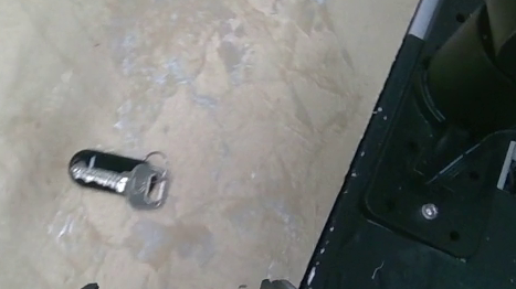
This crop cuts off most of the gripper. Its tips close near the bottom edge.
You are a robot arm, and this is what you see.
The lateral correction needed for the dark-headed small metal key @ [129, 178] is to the left.
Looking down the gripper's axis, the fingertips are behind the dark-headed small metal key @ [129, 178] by 11.0 centimeters.
